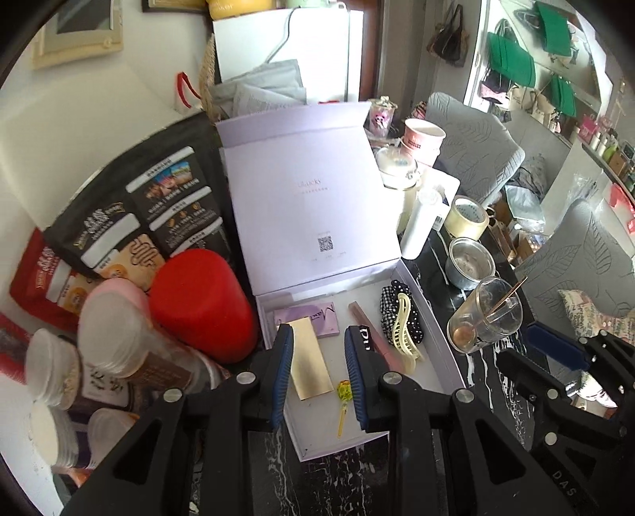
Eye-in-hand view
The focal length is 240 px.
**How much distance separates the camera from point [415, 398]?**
66 millimetres.

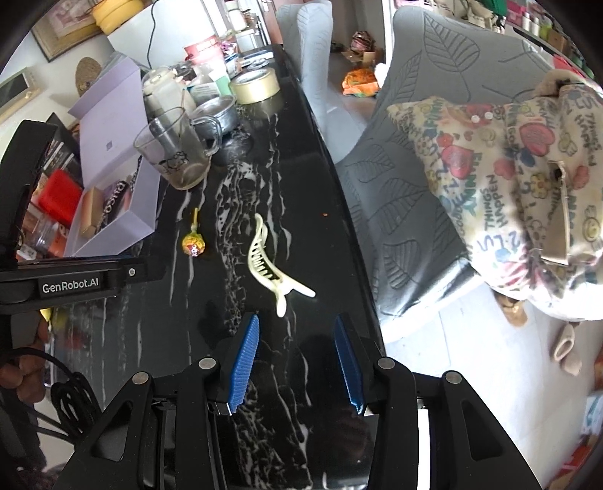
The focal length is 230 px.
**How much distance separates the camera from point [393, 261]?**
371 millimetres.

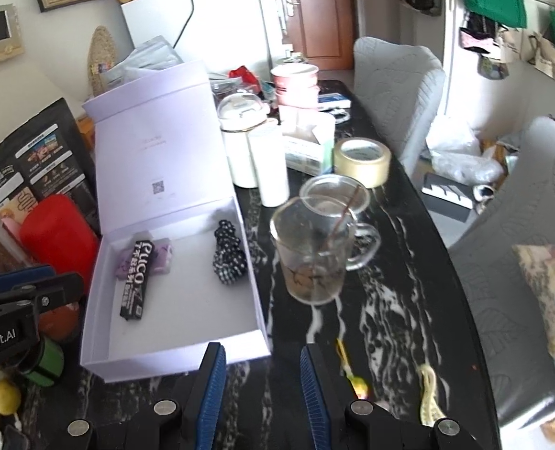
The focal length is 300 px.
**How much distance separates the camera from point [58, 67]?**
560 millimetres.

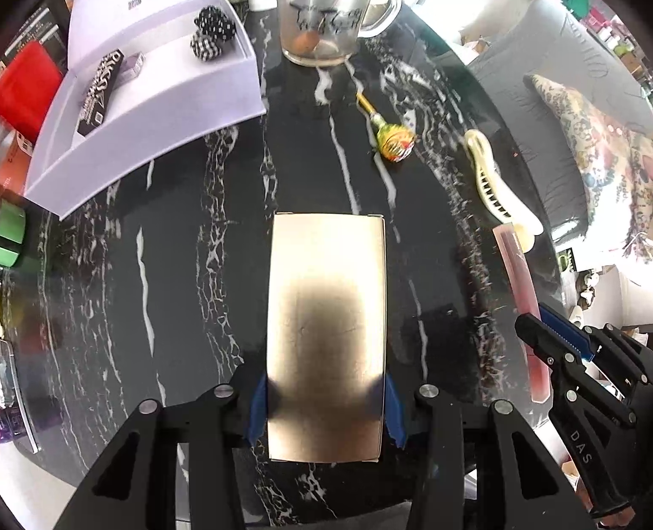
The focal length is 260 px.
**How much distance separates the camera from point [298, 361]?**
89 millimetres.

